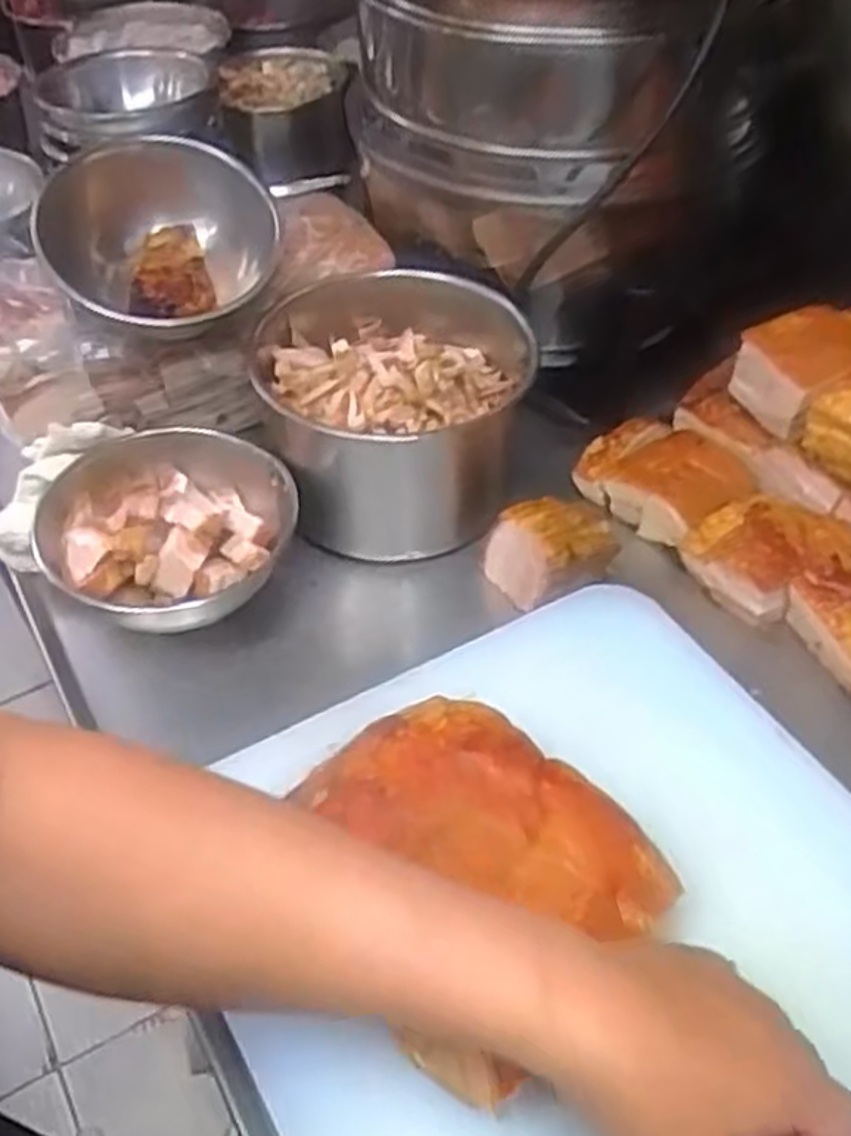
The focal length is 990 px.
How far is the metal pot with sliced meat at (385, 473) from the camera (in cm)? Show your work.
Opposite edges: (399, 268), (399, 564)
Physical span ≈ 21.7 cm
Span in pixels = 564 - 268 = 296 px
Distance = focal length × physical span / span in pixels = 990 × 21.7 / 296 = 72.6 cm
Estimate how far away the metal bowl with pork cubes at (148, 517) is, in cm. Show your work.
Opposite edges: (32, 526), (297, 526)
Physical span ≈ 18.2 cm
Span in pixels = 297 - 32 = 265 px
Distance = focal length × physical span / span in pixels = 990 × 18.2 / 265 = 68.0 cm
